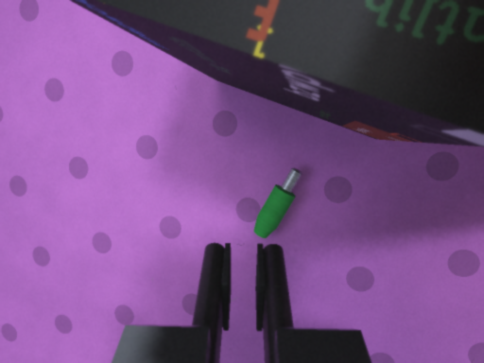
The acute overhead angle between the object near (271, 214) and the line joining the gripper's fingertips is 62 deg.
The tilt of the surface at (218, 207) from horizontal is 0 deg.
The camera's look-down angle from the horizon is 75 deg.
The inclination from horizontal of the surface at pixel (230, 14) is 0 deg.
